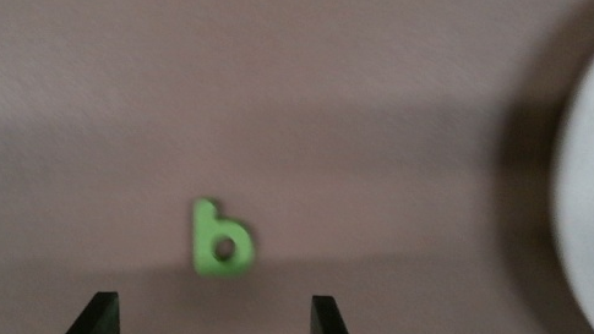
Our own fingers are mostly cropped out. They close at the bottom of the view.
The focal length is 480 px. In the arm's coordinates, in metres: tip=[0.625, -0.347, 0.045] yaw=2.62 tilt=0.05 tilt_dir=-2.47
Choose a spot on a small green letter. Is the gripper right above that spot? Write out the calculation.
Small green letter: pixel (213, 230)
Where the gripper would land: (219, 283)
Error right in the image ≈ -0.001 m
Error up in the image ≈ 0.025 m
Image right, in the arm's axes = (cos(yaw), sin(yaw)) = (cos(2.62), sin(2.62)) = (-0.867, 0.498)
Image up, in the arm's axes = (-sin(yaw), cos(yaw)) = (-0.498, -0.867)
Move = error right × image right + error up × image up = -0.001 × (-0.867, 0.498) + 0.025 × (-0.498, -0.867) = (-0.012, -0.022) m
Goal = tip + move = (0.625, -0.347) + (-0.012, -0.022) = (0.613, -0.369) m
Length of the move = √((-0.012)² + (-0.022)²) = 0.025 m
Lined up (within 0.02 m)? 0.025 ≥ 0.02, so no
